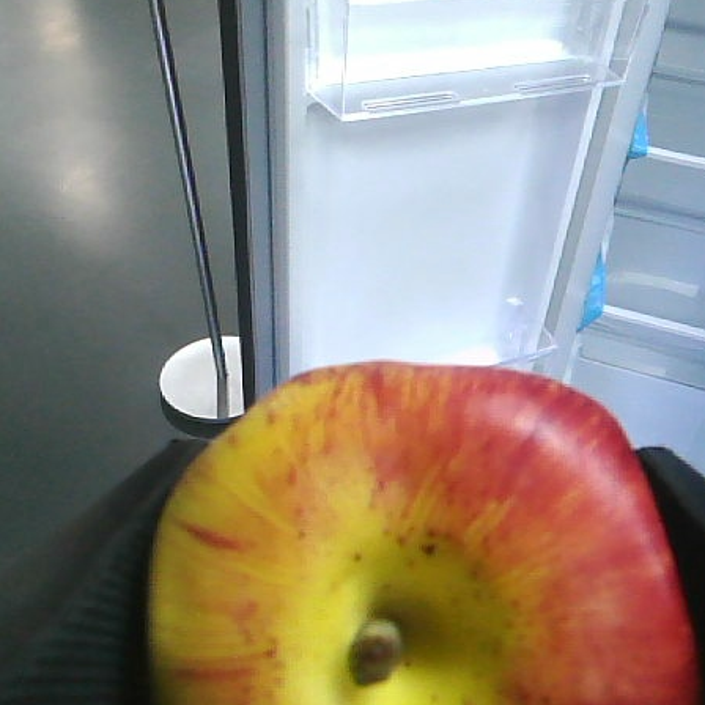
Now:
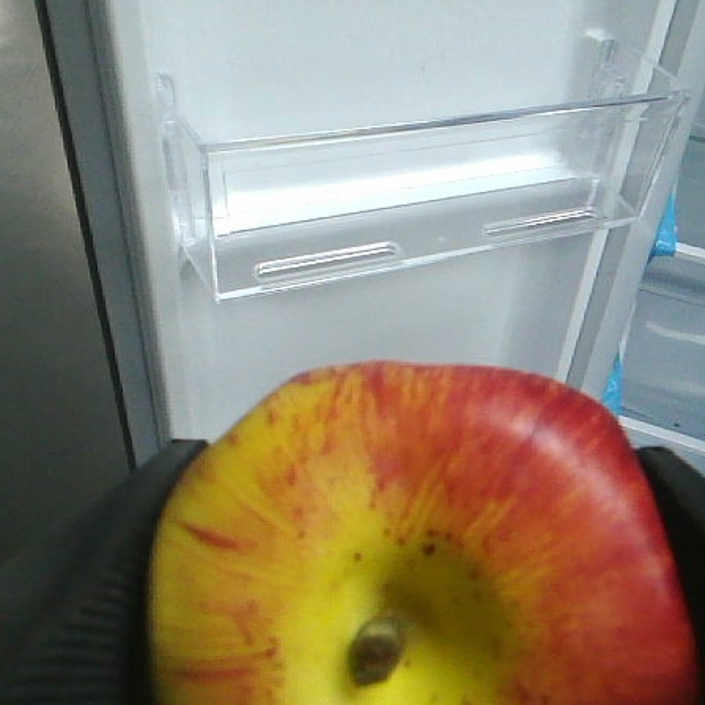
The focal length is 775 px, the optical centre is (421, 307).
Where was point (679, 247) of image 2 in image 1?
[650, 150]
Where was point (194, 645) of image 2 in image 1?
on the gripper
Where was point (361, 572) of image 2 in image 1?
moved
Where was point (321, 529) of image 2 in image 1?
moved
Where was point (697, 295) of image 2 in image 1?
[666, 216]
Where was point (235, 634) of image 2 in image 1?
on the gripper
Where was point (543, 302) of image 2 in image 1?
[550, 167]
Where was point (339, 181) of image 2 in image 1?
[409, 53]
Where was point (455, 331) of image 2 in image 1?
[483, 190]
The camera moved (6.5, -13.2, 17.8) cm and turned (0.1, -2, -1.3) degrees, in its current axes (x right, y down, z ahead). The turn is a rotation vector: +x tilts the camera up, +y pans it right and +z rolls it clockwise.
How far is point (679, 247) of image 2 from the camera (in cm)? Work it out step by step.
Match in image 1: (650, 150)
Lens distortion: small
Corrected for the turn = (650, 150) rotated by (-0.1, 2, 1.3) degrees = (683, 155)
Disparity in y = 155 - 247 = -92 px
Pixels from centre = 155 - 307 = -152 px
Depth = (focal length · move down - pixels from centre · move ahead) / disparity = (775 · (-13.2) - (-152) · 17.8) / (-92) = (-10230 - (-2705.6)) / (-92) = -7524.4 / (-92) = 81.8 cm
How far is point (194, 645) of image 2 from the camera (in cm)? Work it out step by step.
Match in image 1: it moves with the camera, so can't triangulate
Depth by eye ≈ 6.6 cm
